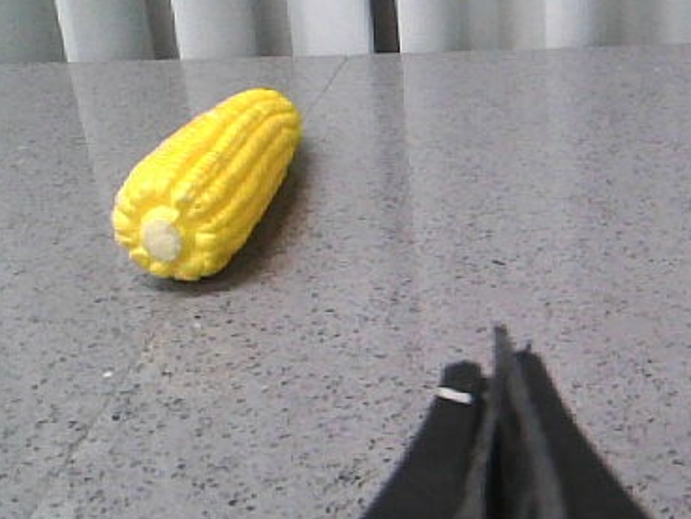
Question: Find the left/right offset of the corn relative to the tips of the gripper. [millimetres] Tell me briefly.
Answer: Should be 110 mm to the left.

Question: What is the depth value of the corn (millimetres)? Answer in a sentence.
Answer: The corn sits about 360 mm away.

